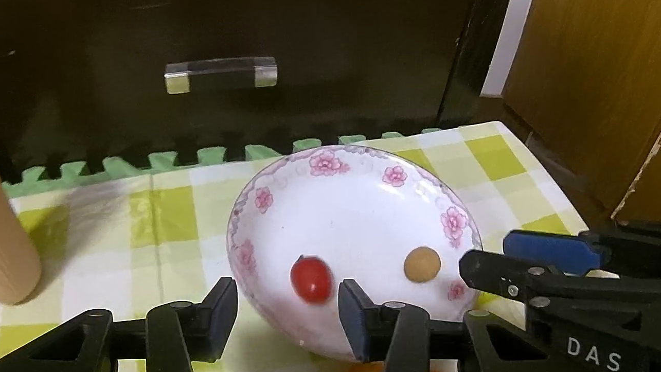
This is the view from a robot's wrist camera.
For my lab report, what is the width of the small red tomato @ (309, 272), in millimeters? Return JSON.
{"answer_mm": 27}
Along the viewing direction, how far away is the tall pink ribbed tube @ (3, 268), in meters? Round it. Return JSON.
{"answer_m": 0.20}
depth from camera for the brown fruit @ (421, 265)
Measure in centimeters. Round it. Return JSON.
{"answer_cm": 26}
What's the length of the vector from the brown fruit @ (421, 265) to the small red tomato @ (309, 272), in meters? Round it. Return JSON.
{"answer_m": 0.08}
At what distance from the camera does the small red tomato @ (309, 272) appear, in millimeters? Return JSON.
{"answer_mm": 245}
